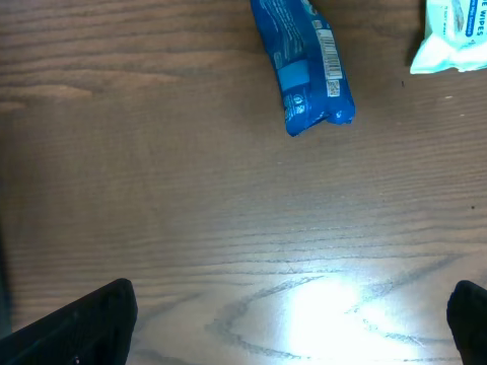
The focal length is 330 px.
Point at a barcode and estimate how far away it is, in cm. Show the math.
Position in the image: (326, 40)
Opposite edges: (325, 29), (335, 79)
Size in pixels = sqrt((335 - 325)^2 + (79 - 29)^2) = 51 px
Real size ≈ 3.6 cm
Distance from the camera = focal length * real size / size in pixels = 330 * 3.6 / 51 = 23.3 cm
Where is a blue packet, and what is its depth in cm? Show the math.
Position in the image: (294, 29)
Opposite edges: (274, 69), (336, 51)
Size in pixels = sqrt((336 - 274)^2 + (69 - 51)^2) = 65 px
Real size ≈ 4.6 cm
Distance from the camera = focal length * real size / size in pixels = 330 * 4.6 / 65 = 23.4 cm
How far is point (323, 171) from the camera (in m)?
0.271
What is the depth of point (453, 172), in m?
0.266
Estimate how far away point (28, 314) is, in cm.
29.3
